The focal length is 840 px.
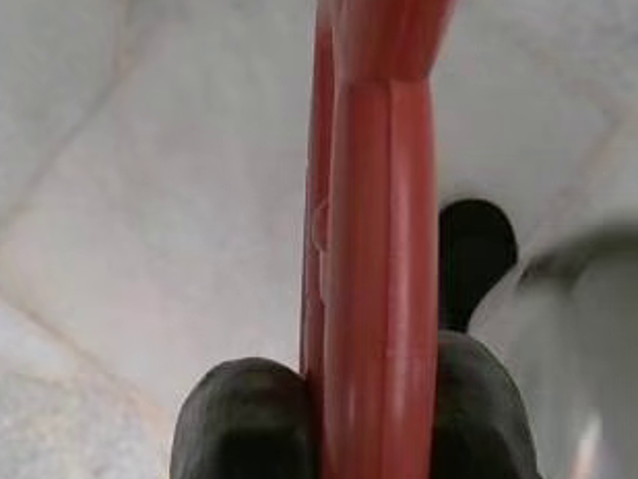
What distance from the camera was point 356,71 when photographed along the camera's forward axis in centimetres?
6.2

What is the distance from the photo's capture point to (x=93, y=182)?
63.0 cm

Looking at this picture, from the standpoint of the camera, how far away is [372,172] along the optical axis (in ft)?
0.201

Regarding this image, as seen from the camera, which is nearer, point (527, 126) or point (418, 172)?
point (418, 172)

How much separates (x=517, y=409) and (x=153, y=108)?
1.929 ft

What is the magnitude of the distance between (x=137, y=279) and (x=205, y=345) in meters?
0.071

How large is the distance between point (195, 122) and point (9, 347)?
22.1 cm

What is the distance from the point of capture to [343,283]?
0.061 metres

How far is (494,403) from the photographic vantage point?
0.070 meters

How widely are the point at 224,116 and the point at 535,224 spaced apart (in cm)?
24.1

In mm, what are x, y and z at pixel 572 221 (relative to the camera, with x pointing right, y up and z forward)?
(183, 11, 619)

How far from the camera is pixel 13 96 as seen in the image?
63.4 centimetres

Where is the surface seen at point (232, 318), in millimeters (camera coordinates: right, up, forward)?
(-65, -60, 624)

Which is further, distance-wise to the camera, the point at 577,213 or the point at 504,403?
the point at 577,213

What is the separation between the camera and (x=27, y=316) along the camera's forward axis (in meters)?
0.625

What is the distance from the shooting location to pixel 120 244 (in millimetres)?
628

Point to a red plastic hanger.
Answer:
(383, 157)

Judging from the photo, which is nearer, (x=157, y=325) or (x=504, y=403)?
(x=504, y=403)
